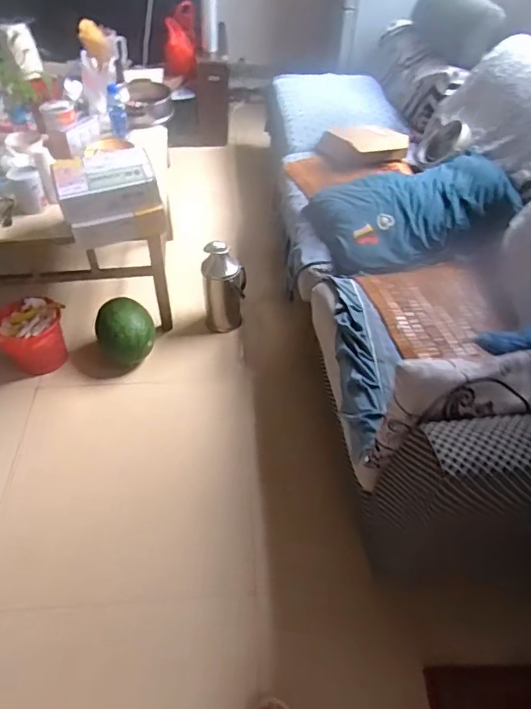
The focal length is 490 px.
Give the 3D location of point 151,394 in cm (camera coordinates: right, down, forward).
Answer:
(-45.6, 16.1, 198.0)

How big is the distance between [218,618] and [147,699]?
28.6 cm

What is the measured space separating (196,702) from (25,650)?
52.0 cm

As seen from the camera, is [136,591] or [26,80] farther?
[26,80]

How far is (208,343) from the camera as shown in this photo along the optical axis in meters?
2.13

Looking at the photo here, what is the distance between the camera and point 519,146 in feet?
5.74

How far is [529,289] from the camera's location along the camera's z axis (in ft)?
4.73

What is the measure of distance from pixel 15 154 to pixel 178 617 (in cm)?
166.9

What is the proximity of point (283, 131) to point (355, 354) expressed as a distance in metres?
1.61

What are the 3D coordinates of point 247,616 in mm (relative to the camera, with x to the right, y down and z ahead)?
(-52, 770, 1444)

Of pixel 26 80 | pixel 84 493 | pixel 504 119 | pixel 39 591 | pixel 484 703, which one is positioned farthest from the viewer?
pixel 26 80

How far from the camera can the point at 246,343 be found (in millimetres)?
2074

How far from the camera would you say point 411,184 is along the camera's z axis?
5.937 ft

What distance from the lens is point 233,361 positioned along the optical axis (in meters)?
2.06

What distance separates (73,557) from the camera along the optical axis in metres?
1.56

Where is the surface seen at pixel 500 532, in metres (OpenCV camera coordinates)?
(0.636, 0.482, 1.329)

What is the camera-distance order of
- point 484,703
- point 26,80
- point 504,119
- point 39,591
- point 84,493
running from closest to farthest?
point 484,703
point 39,591
point 84,493
point 504,119
point 26,80

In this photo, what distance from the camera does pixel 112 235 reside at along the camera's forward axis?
5.544ft

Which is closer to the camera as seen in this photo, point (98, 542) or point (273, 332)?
point (98, 542)

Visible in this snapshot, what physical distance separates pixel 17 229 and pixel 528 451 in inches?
67.61

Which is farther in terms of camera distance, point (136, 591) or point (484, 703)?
point (136, 591)

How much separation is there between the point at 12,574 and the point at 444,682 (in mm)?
1279

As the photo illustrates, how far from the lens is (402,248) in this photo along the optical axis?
5.592 feet
